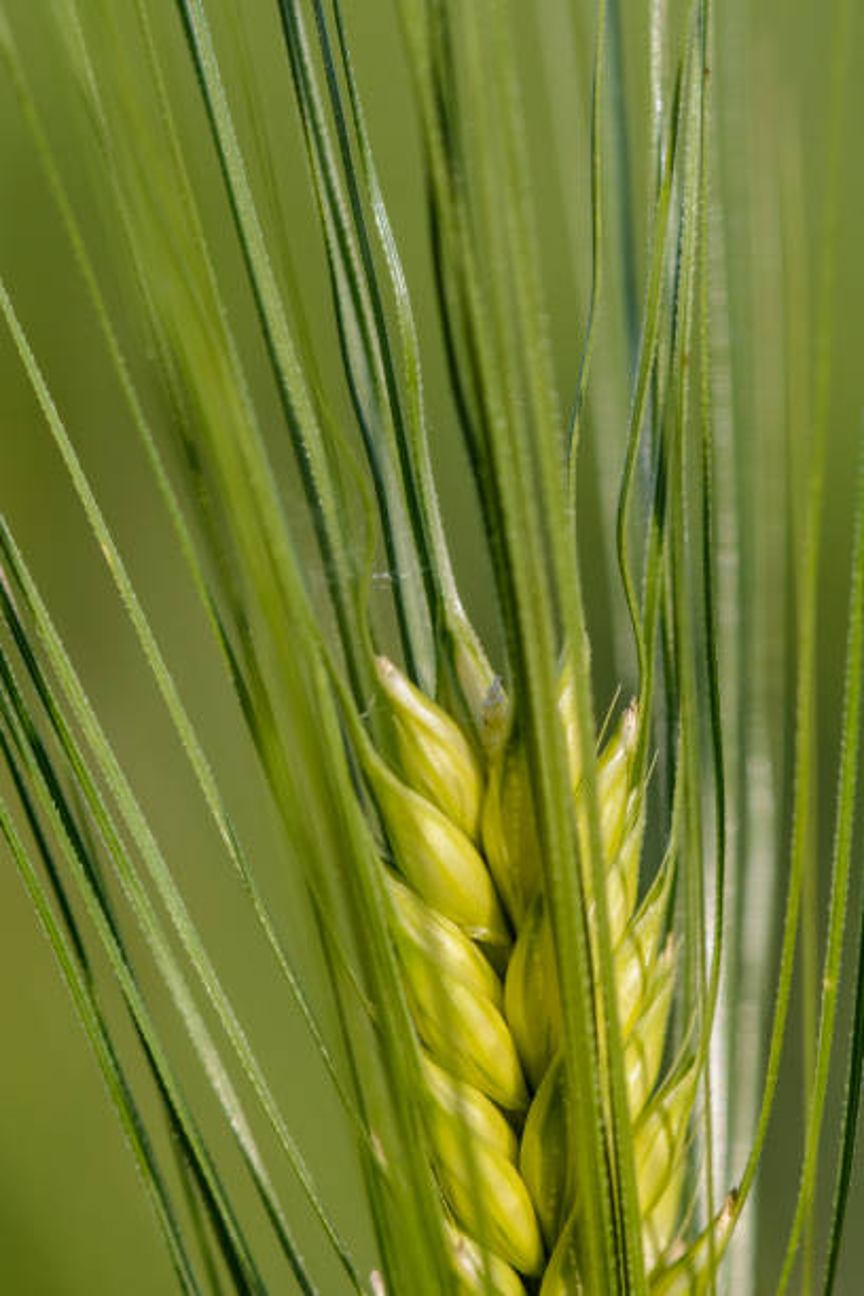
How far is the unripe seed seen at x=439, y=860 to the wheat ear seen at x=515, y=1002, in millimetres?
7mm
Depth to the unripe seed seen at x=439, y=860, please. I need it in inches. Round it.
4in
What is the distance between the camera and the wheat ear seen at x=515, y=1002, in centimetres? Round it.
10cm
